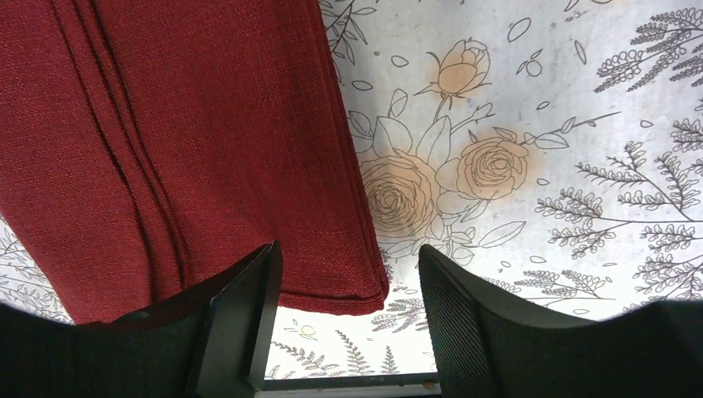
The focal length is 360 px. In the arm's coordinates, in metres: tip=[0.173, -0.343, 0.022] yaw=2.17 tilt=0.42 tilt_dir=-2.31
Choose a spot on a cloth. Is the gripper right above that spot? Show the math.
Cloth: at (179, 159)
Spot straight below the gripper: (348, 247)
Error right in the image ≈ -0.070 m
Error up in the image ≈ 0.034 m
Image right, in the arm's axes = (cos(yaw), sin(yaw)) = (cos(2.17), sin(2.17)) = (-0.564, 0.826)
Image up, in the arm's axes = (-sin(yaw), cos(yaw)) = (-0.826, -0.564)
Move = error right · image right + error up · image up = -0.070 · (-0.564, 0.826) + 0.034 · (-0.826, -0.564) = (0.011, -0.077) m
Target = tip + move = (0.173, -0.343) + (0.011, -0.077) = (0.184, -0.420) m
Distance to move = √(0.011² + (-0.077)²) = 0.078 m
Lined up (within 0.02 m)? 0.078 ≥ 0.02, so no
